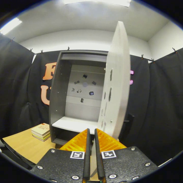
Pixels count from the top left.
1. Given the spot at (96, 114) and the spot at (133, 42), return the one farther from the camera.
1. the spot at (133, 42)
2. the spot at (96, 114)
1
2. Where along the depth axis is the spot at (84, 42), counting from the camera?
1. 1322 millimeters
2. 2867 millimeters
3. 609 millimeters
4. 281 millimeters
1
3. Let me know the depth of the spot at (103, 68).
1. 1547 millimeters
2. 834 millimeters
2
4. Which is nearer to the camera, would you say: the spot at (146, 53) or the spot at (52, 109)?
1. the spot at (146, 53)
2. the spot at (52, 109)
2
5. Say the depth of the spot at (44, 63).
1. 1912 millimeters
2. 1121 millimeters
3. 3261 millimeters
2
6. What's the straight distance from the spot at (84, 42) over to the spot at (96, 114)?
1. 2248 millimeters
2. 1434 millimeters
2
